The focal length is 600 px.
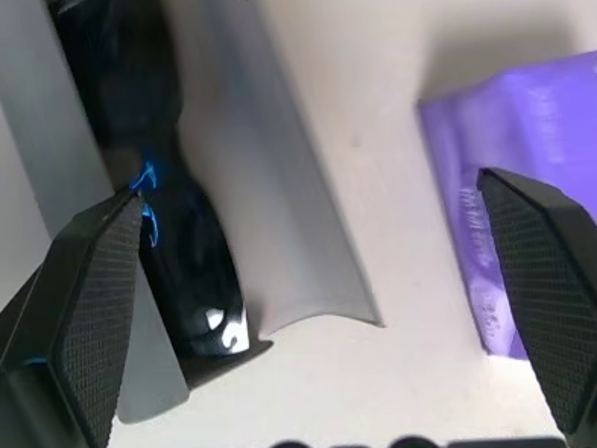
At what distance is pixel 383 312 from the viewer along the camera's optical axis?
259 millimetres

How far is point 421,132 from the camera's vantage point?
0.276 m

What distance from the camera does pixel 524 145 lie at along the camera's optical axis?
0.227m

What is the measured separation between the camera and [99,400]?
0.098 meters

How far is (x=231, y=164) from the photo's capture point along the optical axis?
0.230 meters

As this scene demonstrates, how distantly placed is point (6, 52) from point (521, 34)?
25.3cm

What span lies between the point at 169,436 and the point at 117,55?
0.436 feet

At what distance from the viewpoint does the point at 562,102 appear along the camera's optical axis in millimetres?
225

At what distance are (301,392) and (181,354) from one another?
64mm

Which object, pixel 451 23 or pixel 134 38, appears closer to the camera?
pixel 134 38

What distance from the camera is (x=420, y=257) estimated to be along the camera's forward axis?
0.270 metres

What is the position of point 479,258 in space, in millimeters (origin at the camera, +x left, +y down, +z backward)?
(-77, 15, -262)

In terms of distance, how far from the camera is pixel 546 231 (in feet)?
0.320

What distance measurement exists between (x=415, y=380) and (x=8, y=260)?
17.0 centimetres

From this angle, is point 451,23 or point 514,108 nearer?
point 514,108

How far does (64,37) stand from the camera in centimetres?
18.6

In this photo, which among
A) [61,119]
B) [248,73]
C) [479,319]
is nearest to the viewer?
[61,119]

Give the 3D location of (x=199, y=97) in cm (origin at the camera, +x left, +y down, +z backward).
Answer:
(3.8, -4.9, -22.7)

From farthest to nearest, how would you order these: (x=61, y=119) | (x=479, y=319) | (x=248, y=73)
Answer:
(x=479, y=319) → (x=248, y=73) → (x=61, y=119)

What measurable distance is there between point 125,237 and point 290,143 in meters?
0.105

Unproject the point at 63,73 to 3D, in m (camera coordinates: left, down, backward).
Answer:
(0.074, -0.047, -0.180)

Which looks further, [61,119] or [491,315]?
[491,315]

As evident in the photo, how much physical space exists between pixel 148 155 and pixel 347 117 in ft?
0.327
